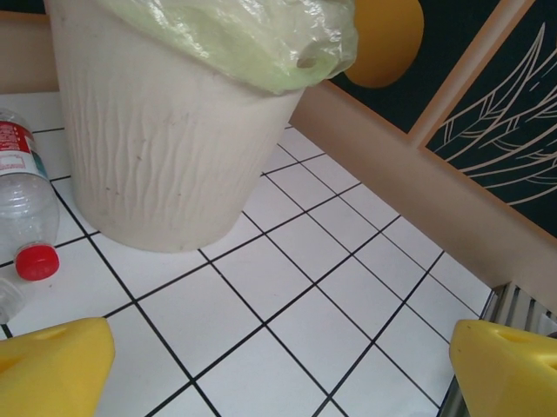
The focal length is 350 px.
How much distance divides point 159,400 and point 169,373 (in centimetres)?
2.4

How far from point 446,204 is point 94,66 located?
632mm

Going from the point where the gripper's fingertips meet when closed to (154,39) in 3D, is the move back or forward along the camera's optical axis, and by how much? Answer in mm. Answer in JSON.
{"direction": "forward", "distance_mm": 133}

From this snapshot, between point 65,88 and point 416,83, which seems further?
point 416,83

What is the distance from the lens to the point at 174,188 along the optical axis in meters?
0.332

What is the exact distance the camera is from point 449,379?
1.389 feet

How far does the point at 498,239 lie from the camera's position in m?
0.628

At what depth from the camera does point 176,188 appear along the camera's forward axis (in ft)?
1.092

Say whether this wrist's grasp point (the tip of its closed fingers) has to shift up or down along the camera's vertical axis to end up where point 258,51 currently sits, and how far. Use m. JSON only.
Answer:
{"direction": "up", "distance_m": 0.144}

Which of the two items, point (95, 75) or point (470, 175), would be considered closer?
point (95, 75)

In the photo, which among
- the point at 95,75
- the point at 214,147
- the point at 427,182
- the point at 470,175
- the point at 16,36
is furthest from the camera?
the point at 427,182

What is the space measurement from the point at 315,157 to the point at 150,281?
0.437m

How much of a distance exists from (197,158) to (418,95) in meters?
0.502

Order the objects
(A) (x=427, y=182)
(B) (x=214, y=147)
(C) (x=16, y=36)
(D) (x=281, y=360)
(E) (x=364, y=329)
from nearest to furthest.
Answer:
(B) (x=214, y=147)
(D) (x=281, y=360)
(E) (x=364, y=329)
(C) (x=16, y=36)
(A) (x=427, y=182)

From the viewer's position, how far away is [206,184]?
0.341 metres

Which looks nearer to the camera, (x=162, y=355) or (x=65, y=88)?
(x=65, y=88)

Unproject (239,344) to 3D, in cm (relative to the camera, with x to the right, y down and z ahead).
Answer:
(-3.9, 14.0, 35.9)

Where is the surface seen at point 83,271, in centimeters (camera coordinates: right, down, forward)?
(-20.1, 6.3, 35.5)

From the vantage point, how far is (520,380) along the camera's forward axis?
0.069m

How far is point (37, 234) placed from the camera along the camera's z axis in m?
0.365

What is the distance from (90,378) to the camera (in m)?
0.084

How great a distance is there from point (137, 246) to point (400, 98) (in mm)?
548

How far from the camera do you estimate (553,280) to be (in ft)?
1.941

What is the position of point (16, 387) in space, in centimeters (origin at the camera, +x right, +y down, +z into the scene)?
(-4.6, 3.2, 6.1)

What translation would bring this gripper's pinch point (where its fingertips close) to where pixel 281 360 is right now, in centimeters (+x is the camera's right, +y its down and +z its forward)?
(0.4, 12.5, 27.0)

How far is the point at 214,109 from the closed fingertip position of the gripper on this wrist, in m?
0.223

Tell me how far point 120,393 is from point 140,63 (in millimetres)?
267
